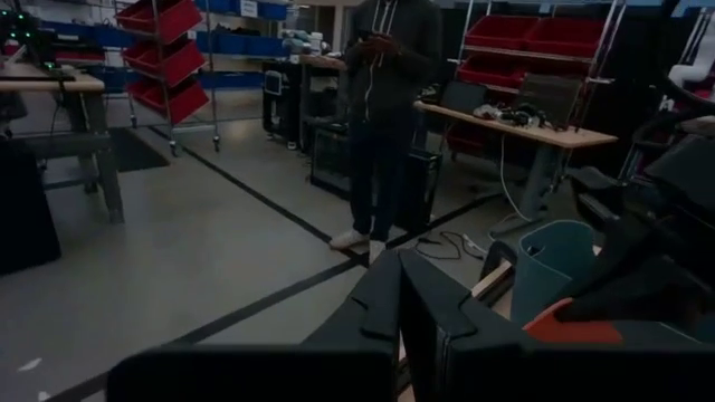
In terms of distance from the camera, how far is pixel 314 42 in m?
3.462

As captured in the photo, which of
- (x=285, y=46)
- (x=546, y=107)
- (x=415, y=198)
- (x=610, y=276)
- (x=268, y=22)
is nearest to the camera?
(x=610, y=276)

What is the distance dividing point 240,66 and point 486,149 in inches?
144.42

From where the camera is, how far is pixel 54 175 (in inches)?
91.11

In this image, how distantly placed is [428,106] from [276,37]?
327.3 centimetres

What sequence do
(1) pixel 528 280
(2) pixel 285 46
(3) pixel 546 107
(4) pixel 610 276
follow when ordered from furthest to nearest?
(2) pixel 285 46
(3) pixel 546 107
(1) pixel 528 280
(4) pixel 610 276

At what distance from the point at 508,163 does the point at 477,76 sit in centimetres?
93.6

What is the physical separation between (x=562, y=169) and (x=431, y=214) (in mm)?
1475

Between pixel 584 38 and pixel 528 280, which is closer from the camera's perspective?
pixel 528 280

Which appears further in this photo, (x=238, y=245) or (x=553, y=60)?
(x=553, y=60)

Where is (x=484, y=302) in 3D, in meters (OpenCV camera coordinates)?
(0.180, 0.141, 0.520)

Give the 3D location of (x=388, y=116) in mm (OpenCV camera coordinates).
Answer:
(133, -408, 1687)

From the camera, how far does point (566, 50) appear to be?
290.0cm

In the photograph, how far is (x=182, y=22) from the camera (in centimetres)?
299.6

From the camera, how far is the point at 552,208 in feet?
9.756

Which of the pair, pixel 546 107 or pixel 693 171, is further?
pixel 546 107

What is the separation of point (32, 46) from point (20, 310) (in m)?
1.373

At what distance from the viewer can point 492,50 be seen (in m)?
3.251

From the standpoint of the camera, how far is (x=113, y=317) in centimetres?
148.8

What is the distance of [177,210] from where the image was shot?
2385 mm

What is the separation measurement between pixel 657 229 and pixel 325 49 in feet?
12.015

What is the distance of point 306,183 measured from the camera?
9.952 feet

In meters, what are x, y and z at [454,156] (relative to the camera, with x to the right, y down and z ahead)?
(1.046, -0.524, 4.006)
